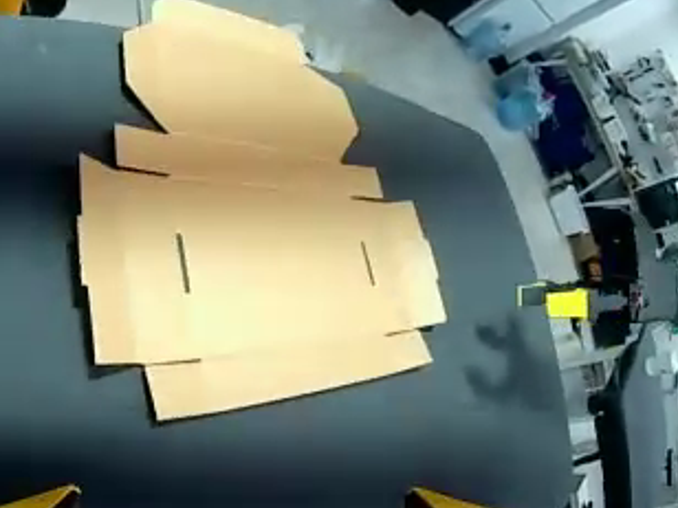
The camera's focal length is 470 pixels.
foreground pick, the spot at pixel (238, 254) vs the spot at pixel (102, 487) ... the spot at pixel (102, 487)
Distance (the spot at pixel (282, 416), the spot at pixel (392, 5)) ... 131.0 inches
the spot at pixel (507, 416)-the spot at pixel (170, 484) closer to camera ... the spot at pixel (170, 484)
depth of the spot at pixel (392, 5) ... 118.2 inches
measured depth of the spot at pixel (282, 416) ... 12.7 inches
